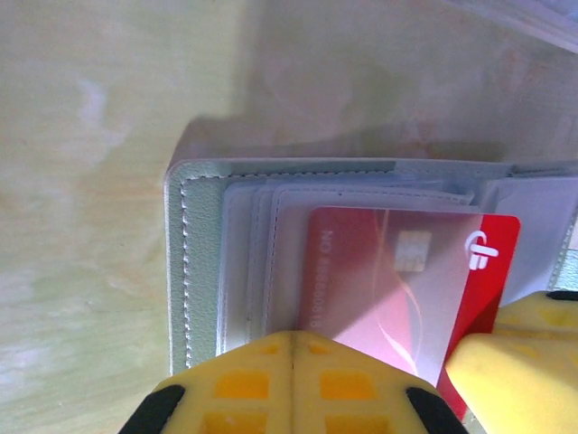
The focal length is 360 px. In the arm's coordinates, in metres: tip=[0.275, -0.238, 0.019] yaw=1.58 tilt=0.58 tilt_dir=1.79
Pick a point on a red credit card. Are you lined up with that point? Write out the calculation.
Red credit card: pixel (400, 282)
Where the gripper would land: (293, 327)
Gap right in the image ≈ 0.025 m
Gap up in the image ≈ 0.013 m
Image right, in the arm's axes = (cos(yaw), sin(yaw)) = (cos(1.58), sin(1.58)) = (-0.009, 1.000)
Image up, in the arm's axes = (-sin(yaw), cos(yaw)) = (-1.000, -0.009)
Move = gap right × image right + gap up × image up = 0.025 × (-0.009, 1.000) + 0.013 × (-1.000, -0.009) = (-0.013, 0.025) m
Goal = tip + move = (0.275, -0.238) + (-0.013, 0.025) = (0.262, -0.213) m
Distance to move = √((-0.013)² + 0.025²) = 0.028 m
Lined up (within 0.02 m)? 0.028 ≥ 0.02, so no
